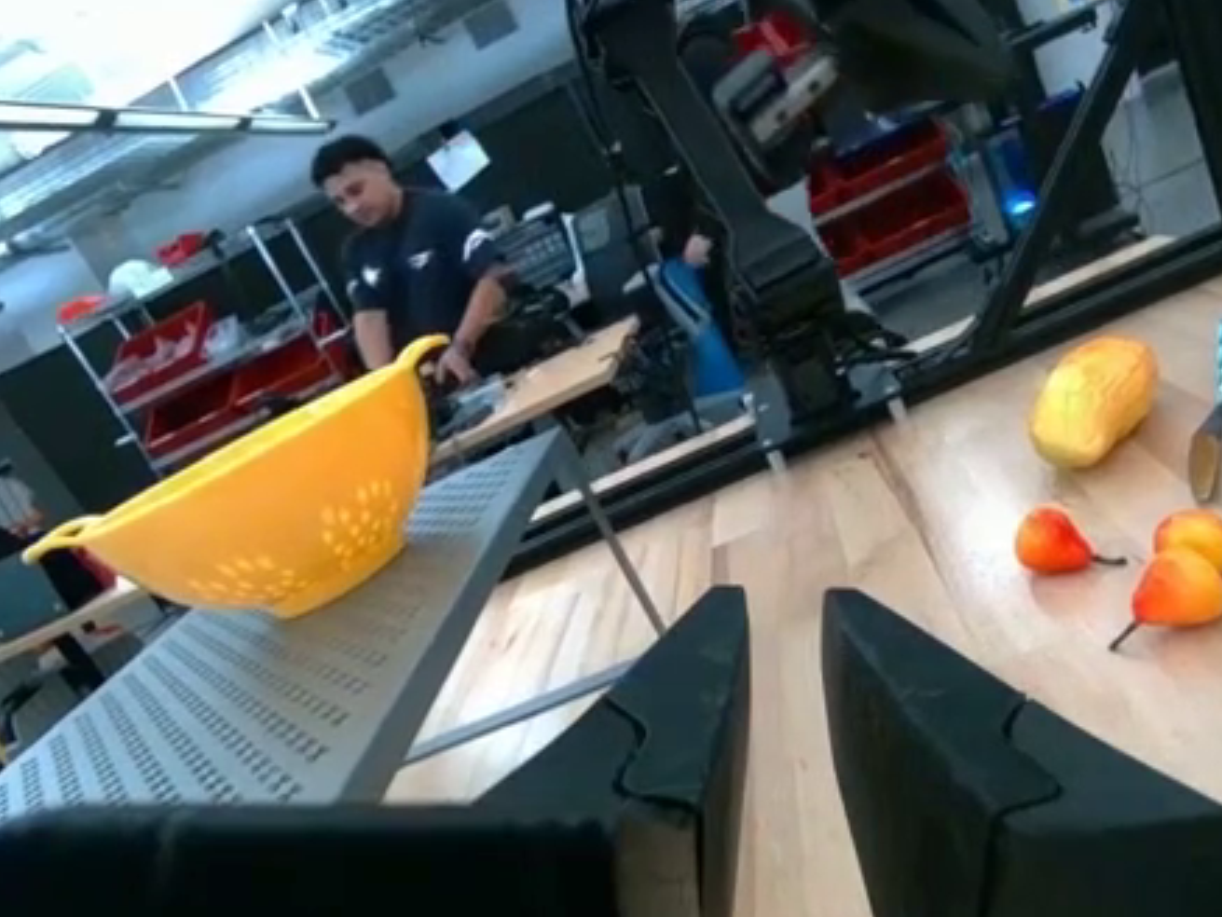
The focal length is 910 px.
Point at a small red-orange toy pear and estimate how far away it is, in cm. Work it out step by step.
Location: (1181, 594)
Edges: (1152, 559), (1171, 623)
Apparent span = sqrt((1171 - 1152)^2 + (623 - 559)^2) = 67 px
Real span: about 2.7 cm
Distance from the camera = focal length * real span / apparent span = 910 * 2.7 / 67 = 36.7 cm
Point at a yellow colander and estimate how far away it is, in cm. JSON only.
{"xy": [267, 529], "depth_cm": 34.1}
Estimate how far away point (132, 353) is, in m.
4.73
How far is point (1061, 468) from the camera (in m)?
0.54
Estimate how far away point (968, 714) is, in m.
0.07
